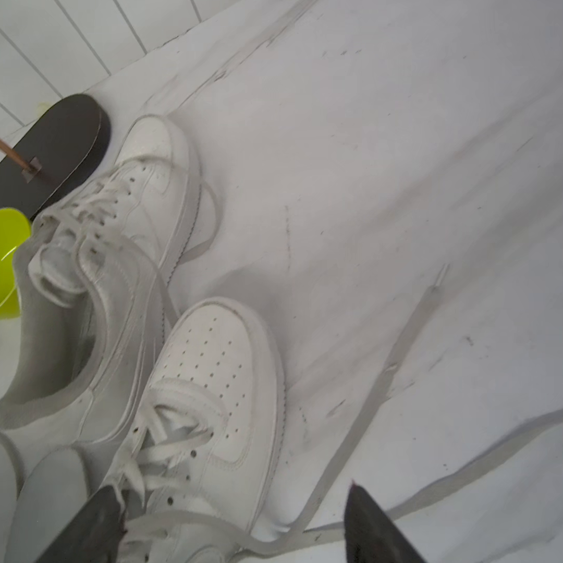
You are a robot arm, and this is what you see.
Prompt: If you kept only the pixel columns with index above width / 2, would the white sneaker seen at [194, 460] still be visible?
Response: No.

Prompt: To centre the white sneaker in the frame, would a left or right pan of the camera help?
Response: Left.

